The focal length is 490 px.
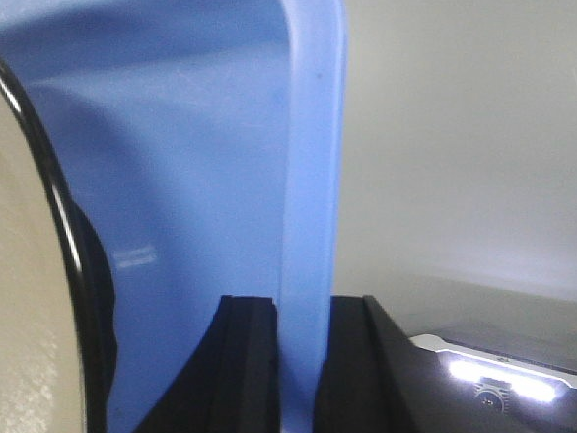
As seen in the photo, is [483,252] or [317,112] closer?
[317,112]

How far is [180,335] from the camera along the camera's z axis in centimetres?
19.4

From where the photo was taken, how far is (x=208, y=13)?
0.505 ft

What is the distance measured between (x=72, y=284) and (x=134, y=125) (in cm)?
10.3

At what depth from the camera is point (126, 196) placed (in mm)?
204

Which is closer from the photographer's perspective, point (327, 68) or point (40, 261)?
point (327, 68)

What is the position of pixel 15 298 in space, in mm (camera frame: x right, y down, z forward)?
(-99, 30, 182)

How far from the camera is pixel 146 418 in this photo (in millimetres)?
76

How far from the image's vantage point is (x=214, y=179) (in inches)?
7.13

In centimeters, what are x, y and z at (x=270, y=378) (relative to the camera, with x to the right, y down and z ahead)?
(-0.3, 2.9, 8.8)

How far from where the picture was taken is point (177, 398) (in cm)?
8.0

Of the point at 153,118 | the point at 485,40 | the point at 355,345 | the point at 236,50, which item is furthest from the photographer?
the point at 485,40

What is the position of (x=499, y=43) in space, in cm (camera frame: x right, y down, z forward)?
(43.5, -35.7, 100.4)

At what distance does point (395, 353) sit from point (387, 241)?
1.088 metres

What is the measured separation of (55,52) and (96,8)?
0.041 m

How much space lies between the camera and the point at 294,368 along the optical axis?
10.4 centimetres

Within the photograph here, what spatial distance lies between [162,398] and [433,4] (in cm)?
115.1

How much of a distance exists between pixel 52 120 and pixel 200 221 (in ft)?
0.273

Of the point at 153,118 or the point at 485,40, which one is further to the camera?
the point at 485,40

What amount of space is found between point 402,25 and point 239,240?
105.3cm

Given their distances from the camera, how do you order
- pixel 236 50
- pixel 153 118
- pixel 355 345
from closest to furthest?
pixel 355 345
pixel 236 50
pixel 153 118

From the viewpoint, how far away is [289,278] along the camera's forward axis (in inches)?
4.50

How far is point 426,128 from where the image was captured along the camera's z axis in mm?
1087
